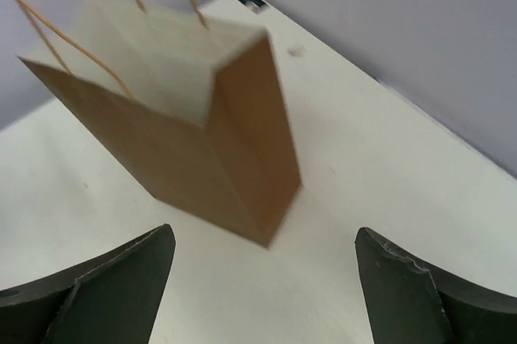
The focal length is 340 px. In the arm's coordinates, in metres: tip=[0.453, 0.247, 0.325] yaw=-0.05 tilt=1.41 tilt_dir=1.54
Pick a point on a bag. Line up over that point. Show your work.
Bag: at (172, 88)
Going straight down, the gripper lands at: (310, 334)
Error right in the image ≈ -0.078 m
Error up in the image ≈ 0.135 m
Image right, in the arm's axes = (cos(yaw), sin(yaw)) = (cos(-0.05), sin(-0.05)) = (0.999, -0.050)
Image up, in the arm's axes = (-sin(yaw), cos(yaw)) = (0.050, 0.999)
Move = error right × image right + error up × image up = -0.078 × (0.999, -0.050) + 0.135 × (0.050, 0.999) = (-0.071, 0.139) m
Target = tip + move = (0.453, 0.247) + (-0.071, 0.139) = (0.382, 0.386) m
Distance to move = √((-0.071)² + 0.139²) = 0.156 m
Already lined up (within 0.02 m)? 0.156 ≥ 0.02, so no
